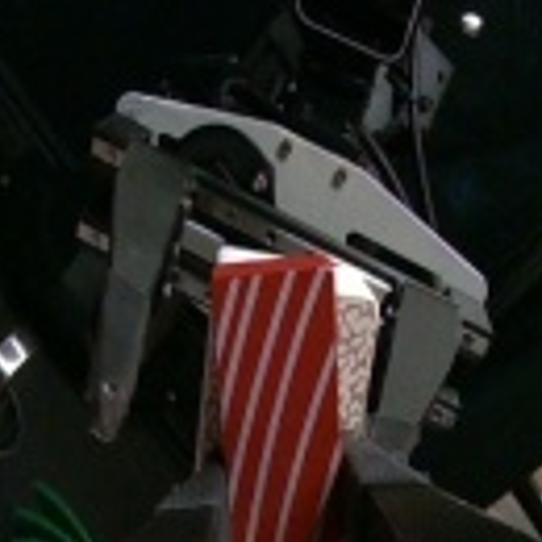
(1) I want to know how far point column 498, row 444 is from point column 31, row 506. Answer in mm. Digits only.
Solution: 560
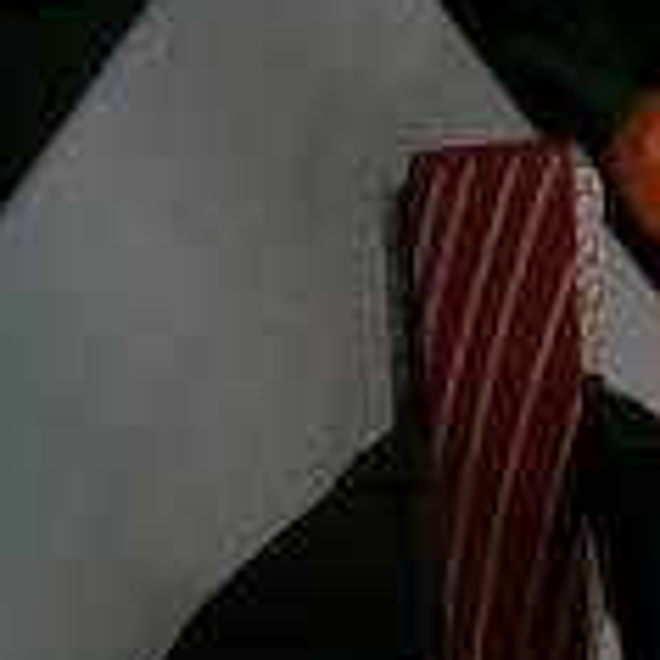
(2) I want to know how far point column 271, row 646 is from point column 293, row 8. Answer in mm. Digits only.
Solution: 234
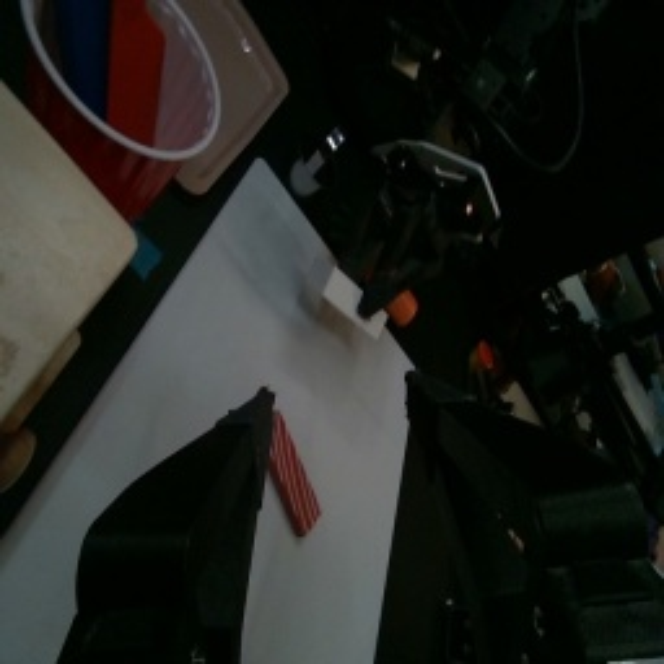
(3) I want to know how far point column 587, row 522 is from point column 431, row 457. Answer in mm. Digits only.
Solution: 57
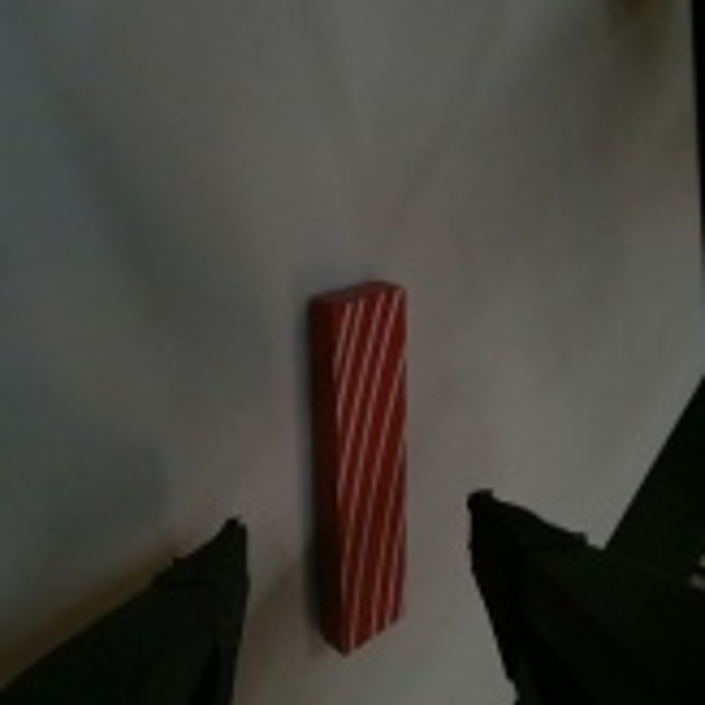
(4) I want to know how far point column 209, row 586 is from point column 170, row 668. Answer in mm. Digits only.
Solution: 21
